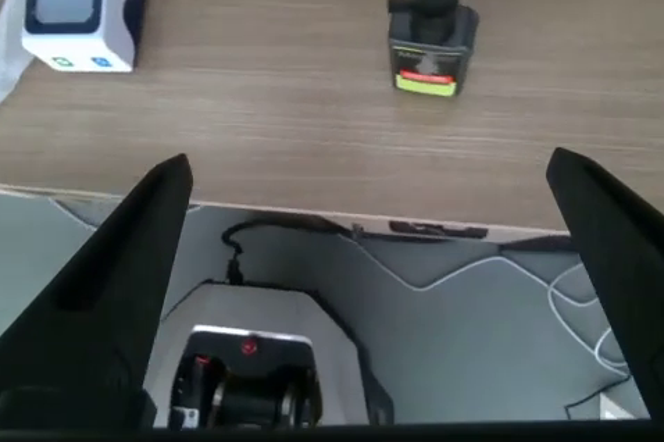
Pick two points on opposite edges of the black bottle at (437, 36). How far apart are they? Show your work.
True size ≈ 5.9 cm
Opposite edges: (388, 36), (474, 36)
Size in pixels = 474 − 388 = 86 px
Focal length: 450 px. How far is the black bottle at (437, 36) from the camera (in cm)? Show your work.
Distance = focal length × true size / size in pixels = 450 × 5.9 / 86 = 30.9 cm
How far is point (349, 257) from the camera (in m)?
1.132
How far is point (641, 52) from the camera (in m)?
0.395
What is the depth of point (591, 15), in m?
0.406
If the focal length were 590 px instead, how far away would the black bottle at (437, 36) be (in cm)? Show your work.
Distance = focal length × true size / size in pixels = 590 × 5.9 / 86 = 40.5 cm
